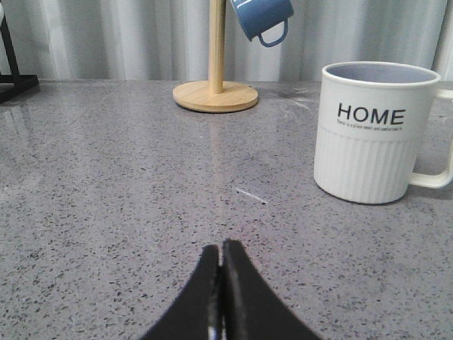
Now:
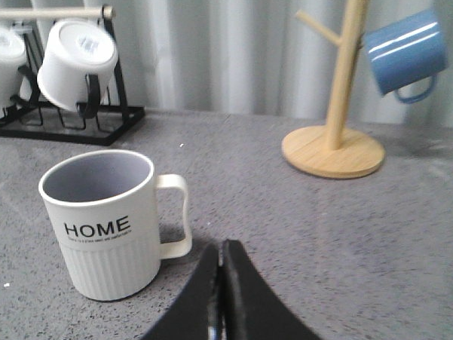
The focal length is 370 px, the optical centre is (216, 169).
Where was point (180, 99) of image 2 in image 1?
[76, 71]
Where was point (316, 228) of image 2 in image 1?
[201, 141]
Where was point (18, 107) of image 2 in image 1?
out of view
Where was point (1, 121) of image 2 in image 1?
out of view
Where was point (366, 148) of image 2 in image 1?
[243, 92]
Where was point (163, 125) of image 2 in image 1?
[57, 89]
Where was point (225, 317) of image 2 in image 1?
on the gripper
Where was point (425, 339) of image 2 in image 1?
[280, 188]
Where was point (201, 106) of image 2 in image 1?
[97, 76]
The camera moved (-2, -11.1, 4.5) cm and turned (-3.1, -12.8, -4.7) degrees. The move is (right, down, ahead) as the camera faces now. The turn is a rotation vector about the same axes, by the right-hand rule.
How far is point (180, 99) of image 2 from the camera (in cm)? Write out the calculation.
Same point in image 1: (76, 71)
Lens distortion: small
Without the rotation = (76, 71) rotated by (3.1, 12.8, 4.7) degrees = (172, 48)
Parallax in y = 48 - 99 = -51 px
Pixels from centre = 48 - 169 = -121 px
Depth = (focal length * move down - pixels from centre * move ahead) / parallax = (370 * (-11.1) - (-121) * 4.5) / (-51) = (-4107 - (-544.5)) / (-51) = -3562.5 / (-51) = 69.9 cm
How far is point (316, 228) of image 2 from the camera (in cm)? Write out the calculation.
Same point in image 1: (201, 141)
Lens distortion: small
Without the rotation = (201, 141) rotated by (3.1, 12.8, 4.7) degrees = (288, 122)
Parallax in y = 122 - 228 = -106 px
Pixels from centre = 122 - 169 = -47 px
Depth = (focal length * move down - pixels from centre * move ahead) / parallax = (370 * (-11.1) - (-47) * 4.5) / (-106) = (-4107 - (-211.5)) / (-106) = -3895.5 / (-106) = 36.8 cm
